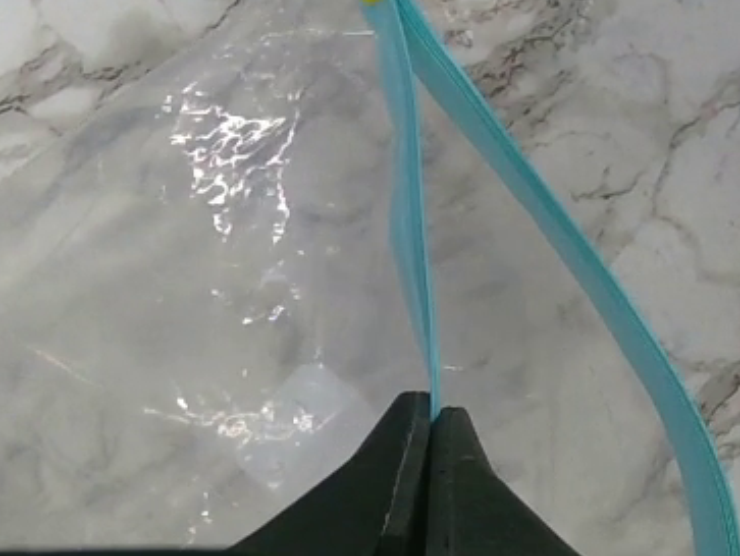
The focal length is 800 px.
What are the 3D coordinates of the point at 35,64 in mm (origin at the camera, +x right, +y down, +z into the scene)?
(-117, -75, 300)

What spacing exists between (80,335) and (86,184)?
0.055 m

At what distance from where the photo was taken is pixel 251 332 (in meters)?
0.316

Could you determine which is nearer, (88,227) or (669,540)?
(88,227)

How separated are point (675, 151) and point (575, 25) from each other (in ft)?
0.225

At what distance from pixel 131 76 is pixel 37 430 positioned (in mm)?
135

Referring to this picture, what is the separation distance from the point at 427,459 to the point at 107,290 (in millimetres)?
225

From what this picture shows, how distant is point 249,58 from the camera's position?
0.310 meters

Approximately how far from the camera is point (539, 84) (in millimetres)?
325

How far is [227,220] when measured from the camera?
12.29 inches

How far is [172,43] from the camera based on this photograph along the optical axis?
30.6 centimetres

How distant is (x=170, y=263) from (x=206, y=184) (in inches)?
1.29

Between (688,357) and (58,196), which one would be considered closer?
(58,196)

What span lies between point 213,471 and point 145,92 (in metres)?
0.145

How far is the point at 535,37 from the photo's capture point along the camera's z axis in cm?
32.3

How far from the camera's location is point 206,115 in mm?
309

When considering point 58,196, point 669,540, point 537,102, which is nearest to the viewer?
point 58,196

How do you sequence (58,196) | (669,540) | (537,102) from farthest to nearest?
(669,540)
(537,102)
(58,196)

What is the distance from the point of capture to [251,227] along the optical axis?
31.4 cm

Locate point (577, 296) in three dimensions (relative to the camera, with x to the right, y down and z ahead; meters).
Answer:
(0.088, 0.008, 0.333)

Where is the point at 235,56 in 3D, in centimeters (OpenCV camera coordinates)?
(-4.9, -8.2, 30.9)

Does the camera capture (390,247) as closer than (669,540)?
Yes

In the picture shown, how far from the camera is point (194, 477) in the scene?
0.317 metres
